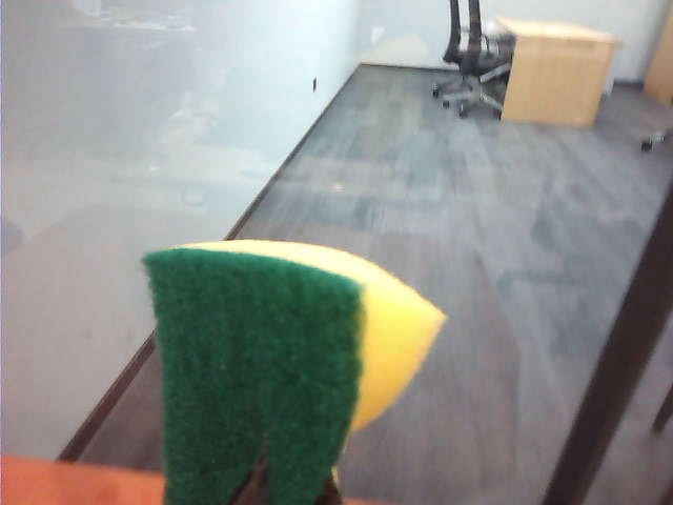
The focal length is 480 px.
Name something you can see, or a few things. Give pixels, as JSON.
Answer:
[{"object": "sponge", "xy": [273, 368]}]

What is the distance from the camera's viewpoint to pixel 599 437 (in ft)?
1.371

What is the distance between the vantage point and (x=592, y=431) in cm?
42.1

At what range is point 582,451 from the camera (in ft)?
1.436

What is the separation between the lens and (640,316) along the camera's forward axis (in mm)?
359

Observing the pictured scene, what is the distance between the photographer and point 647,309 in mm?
353

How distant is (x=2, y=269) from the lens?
31.43 inches

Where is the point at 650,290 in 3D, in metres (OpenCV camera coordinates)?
(0.222, 0.029, 0.347)

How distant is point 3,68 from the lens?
0.761 m

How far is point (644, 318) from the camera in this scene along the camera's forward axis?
35.6cm

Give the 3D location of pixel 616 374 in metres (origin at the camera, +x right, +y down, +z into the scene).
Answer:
(0.221, 0.099, 0.387)
